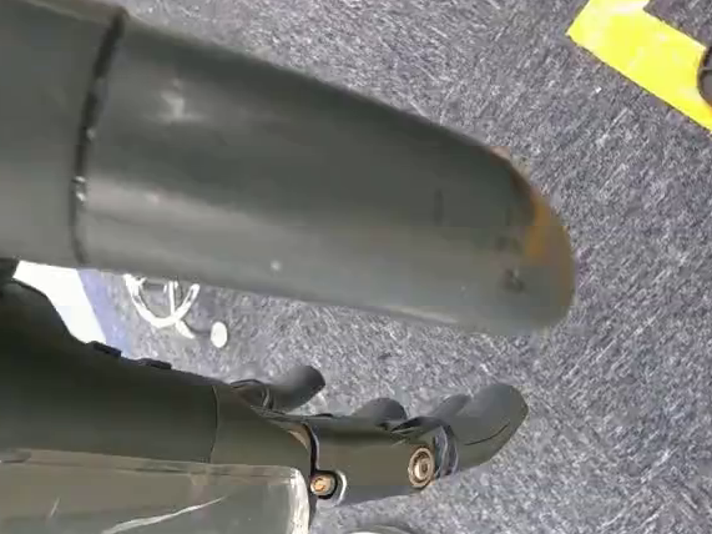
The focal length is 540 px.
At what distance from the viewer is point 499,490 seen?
2.240ft

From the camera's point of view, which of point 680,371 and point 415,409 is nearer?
point 680,371

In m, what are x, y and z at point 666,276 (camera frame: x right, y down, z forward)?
(0.338, 0.010, 0.569)

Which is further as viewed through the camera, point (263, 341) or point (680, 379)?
point (263, 341)

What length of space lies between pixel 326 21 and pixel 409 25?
18.3 centimetres

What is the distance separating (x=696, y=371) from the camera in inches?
21.49

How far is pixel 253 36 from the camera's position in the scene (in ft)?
3.441

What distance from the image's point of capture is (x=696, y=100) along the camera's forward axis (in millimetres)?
558

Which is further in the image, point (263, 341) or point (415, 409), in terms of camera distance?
point (263, 341)

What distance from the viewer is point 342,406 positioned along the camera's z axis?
86.2 cm

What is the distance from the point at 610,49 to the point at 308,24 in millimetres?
534

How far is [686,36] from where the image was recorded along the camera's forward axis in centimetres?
56.7

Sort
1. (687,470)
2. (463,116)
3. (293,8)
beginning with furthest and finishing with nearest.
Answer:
(293,8), (463,116), (687,470)

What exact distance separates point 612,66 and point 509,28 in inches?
6.09

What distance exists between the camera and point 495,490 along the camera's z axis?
2.251ft

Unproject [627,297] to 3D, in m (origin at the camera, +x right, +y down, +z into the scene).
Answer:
(0.308, 0.035, 0.594)

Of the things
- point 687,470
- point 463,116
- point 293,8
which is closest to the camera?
point 687,470

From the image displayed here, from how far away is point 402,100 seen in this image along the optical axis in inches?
32.06

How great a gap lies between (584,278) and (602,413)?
0.157 metres

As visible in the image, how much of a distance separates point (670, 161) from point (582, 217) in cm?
10.9

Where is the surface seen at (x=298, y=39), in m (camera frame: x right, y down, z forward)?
(-0.101, -0.405, 0.965)

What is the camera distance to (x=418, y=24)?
0.799 m

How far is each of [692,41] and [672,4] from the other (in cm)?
5.1
